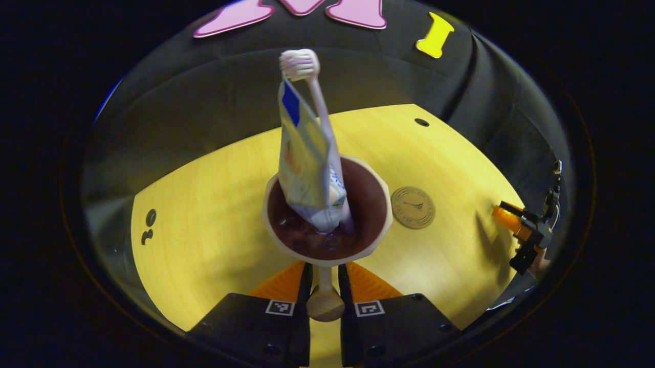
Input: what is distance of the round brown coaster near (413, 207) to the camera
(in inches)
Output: Close to 10.2 inches.
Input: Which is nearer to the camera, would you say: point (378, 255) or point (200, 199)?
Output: Point (378, 255), I think.
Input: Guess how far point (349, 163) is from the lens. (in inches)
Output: Point (349, 163) sits about 3.9 inches away.
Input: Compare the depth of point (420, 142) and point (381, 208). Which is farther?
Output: Point (420, 142) is the more distant one.
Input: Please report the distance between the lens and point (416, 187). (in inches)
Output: Point (416, 187) sits about 11.1 inches away.
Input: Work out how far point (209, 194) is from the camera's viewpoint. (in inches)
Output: It's roughly 10.4 inches from the lens.
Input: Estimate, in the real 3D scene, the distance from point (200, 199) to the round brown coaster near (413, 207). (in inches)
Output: Roughly 15.9 inches.
